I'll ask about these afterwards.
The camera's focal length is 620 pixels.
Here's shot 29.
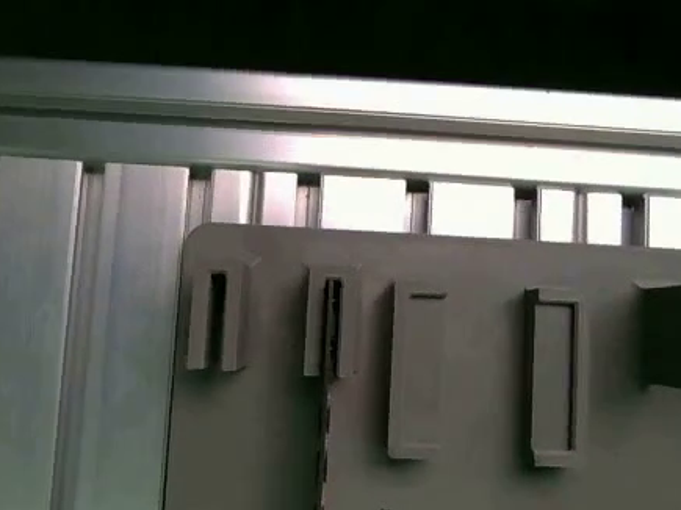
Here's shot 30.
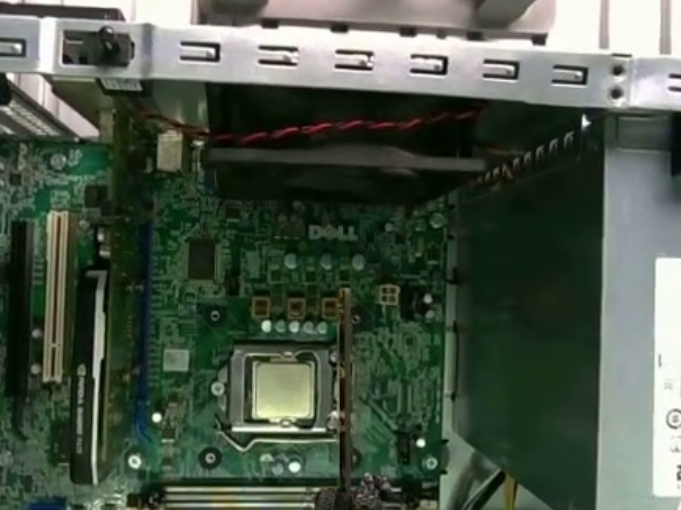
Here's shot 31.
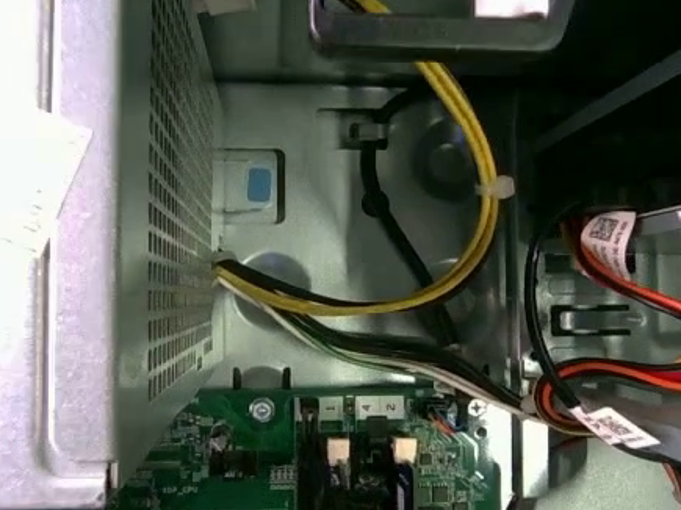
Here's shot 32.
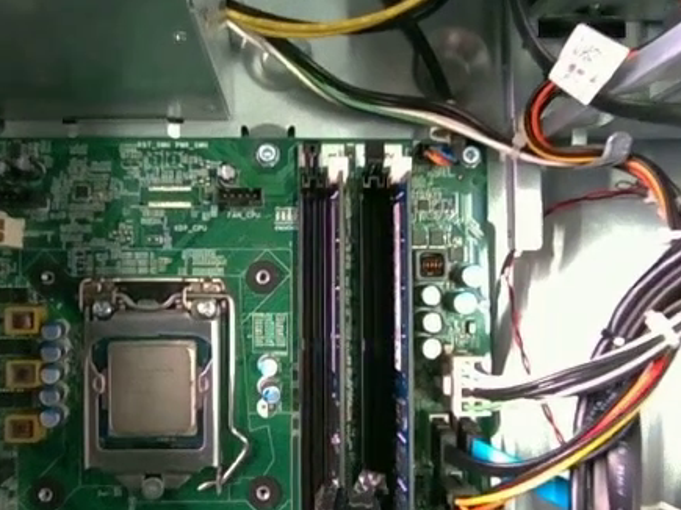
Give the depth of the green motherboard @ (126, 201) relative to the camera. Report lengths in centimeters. 21.5
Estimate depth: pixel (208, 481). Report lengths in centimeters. 21.0
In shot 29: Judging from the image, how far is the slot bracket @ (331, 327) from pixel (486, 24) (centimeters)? 98.2
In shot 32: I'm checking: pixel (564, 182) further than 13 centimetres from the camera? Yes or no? Yes
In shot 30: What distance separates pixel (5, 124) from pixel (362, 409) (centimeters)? 22.8
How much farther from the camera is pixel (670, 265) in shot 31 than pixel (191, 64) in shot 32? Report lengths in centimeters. 5.8
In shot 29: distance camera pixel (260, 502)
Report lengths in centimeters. 20.9
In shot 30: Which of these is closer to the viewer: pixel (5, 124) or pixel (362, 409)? pixel (5, 124)
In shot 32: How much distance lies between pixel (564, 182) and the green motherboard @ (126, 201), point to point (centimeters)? 16.3
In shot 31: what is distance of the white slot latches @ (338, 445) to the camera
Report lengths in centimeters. 19.1
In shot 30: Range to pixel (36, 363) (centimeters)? 30.3
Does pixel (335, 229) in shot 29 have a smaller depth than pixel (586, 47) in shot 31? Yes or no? No
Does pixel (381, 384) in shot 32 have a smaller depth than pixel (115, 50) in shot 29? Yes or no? Yes
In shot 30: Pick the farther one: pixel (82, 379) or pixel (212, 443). pixel (212, 443)
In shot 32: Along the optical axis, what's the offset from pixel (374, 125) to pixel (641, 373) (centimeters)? -5.6
